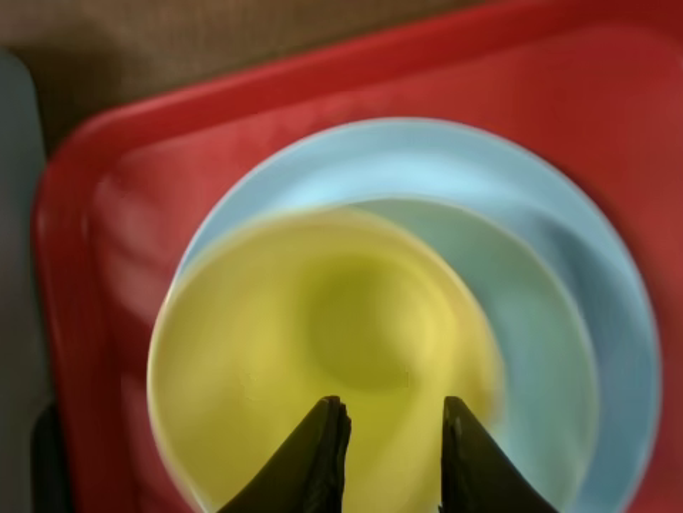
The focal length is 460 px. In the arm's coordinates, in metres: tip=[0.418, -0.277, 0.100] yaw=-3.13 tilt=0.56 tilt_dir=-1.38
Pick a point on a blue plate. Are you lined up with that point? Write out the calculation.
Blue plate: at (622, 335)
Where the gripper would land: (414, 369)
Error right in the image ≈ 0.074 m
Error up in the image ≈ 0.013 m
Image right, in the arm's axes = (cos(yaw), sin(yaw)) = (cos(-3.13), sin(-3.13)) = (-1.000, -0.012)
Image up, in the arm's axes = (-sin(yaw), cos(yaw)) = (0.012, -1.000)
Move = error right × image right + error up × image up = 0.074 × (-1.000, -0.012) + 0.013 × (0.012, -1.000) = (-0.074, -0.014) m
Goal = tip + move = (0.418, -0.277) + (-0.074, -0.014) = (0.344, -0.291) m
Length of the move = √((-0.074)² + (-0.014)²) = 0.075 m
Lined up (within 0.02 m)? 0.075 ≥ 0.02, so no
